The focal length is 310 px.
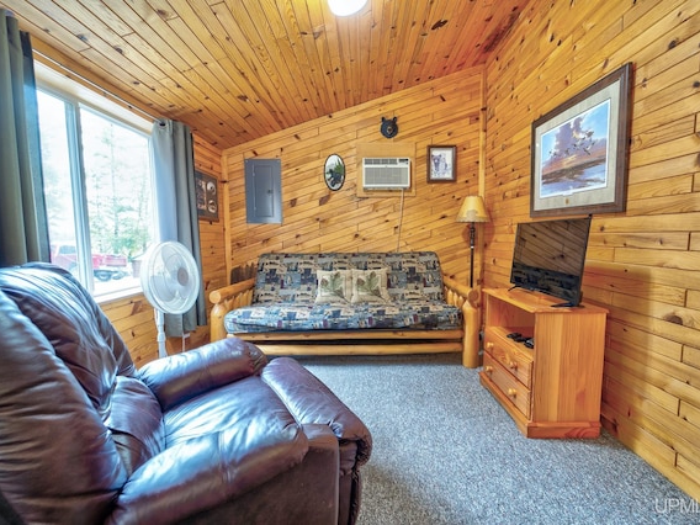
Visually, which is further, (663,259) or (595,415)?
(595,415)

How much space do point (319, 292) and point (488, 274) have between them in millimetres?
1763

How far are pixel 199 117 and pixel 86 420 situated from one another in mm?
2658

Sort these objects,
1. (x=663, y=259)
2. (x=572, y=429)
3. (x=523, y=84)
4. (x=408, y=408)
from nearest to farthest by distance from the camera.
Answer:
(x=663, y=259)
(x=572, y=429)
(x=408, y=408)
(x=523, y=84)

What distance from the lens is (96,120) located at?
226 cm

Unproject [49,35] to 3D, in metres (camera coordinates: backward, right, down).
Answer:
(-1.68, -1.51, -1.15)

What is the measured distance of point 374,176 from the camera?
342 centimetres

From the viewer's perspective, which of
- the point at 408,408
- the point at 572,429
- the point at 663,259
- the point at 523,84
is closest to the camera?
the point at 663,259

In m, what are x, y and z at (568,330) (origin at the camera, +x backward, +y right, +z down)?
(-1.57, 1.15, 0.36)

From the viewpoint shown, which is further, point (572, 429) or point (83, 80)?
point (83, 80)

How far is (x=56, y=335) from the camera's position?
951 mm

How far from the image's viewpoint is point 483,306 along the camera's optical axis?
10.4ft

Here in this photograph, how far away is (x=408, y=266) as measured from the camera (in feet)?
10.7

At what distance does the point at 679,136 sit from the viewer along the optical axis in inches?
50.0

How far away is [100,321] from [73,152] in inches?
53.9

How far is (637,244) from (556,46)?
153cm

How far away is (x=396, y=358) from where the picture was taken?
9.17 feet

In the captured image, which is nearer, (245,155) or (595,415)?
(595,415)

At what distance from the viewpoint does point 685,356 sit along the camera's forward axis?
1.25 meters

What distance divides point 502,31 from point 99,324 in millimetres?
3582

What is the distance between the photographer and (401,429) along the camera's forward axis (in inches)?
69.2

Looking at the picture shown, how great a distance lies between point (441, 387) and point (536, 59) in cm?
257

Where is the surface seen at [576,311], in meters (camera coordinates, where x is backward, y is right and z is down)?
(-1.56, 1.18, 0.25)
